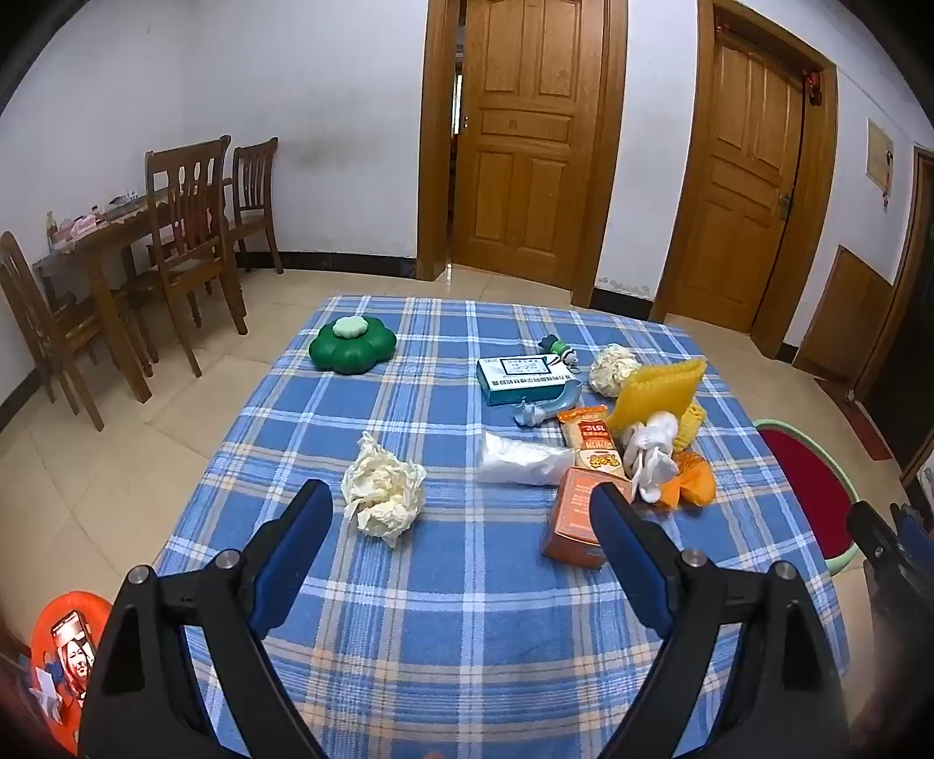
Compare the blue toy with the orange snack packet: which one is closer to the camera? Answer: the orange snack packet
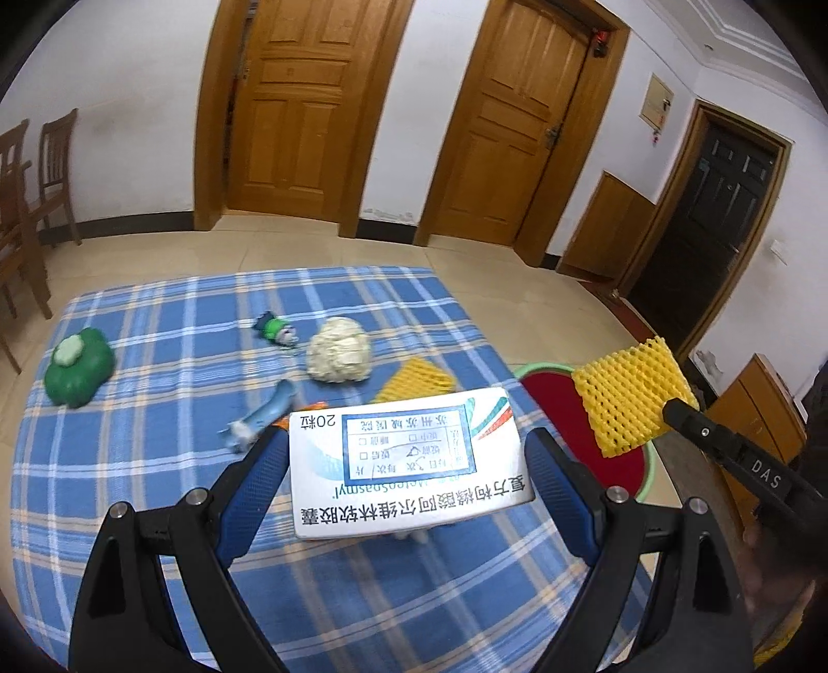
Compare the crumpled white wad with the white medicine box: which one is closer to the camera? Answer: the white medicine box
